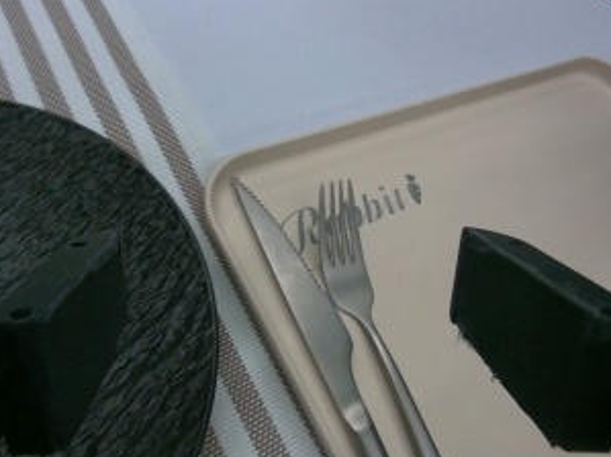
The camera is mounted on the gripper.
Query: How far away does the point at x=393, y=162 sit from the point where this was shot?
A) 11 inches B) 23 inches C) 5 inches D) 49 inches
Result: A
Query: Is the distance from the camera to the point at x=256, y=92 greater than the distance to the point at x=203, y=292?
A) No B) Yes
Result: B
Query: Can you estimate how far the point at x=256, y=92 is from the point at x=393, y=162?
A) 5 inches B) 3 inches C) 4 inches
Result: C
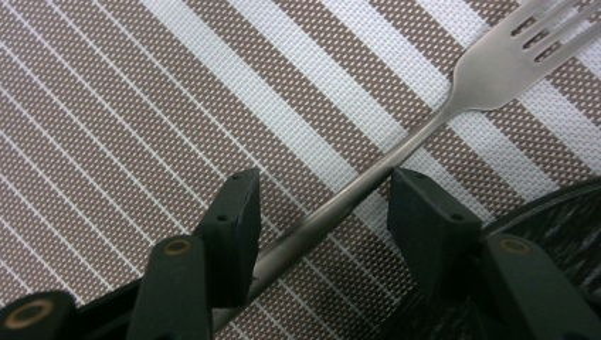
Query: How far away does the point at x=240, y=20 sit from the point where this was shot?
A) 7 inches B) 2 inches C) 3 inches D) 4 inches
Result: D
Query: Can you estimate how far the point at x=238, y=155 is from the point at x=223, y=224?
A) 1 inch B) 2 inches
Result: B
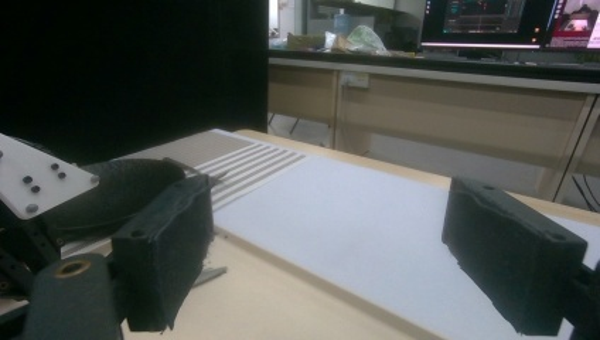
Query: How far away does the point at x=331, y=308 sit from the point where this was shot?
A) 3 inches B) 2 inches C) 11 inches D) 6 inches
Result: C
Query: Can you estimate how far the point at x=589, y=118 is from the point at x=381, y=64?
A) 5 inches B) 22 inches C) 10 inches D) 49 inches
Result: B
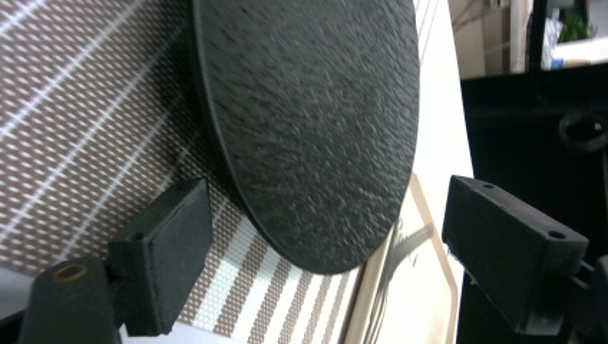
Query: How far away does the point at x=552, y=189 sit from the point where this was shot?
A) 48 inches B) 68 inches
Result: A
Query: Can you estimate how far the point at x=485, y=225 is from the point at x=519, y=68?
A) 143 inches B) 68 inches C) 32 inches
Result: B
